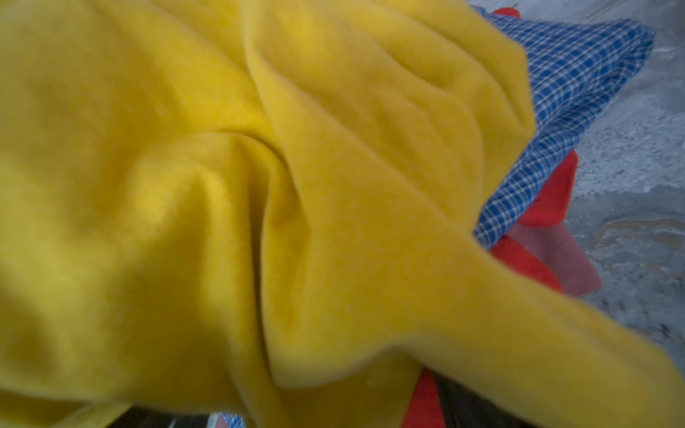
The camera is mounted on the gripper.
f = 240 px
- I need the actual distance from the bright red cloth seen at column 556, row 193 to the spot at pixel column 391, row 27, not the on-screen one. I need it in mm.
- 119mm
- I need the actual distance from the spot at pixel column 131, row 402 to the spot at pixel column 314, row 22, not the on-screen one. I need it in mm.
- 102mm
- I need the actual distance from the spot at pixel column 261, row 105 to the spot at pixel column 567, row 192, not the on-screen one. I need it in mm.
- 160mm
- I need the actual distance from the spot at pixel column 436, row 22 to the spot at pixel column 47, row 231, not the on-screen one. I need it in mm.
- 118mm
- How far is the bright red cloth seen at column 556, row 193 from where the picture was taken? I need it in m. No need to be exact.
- 0.12m
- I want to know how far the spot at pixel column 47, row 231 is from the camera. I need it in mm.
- 49mm
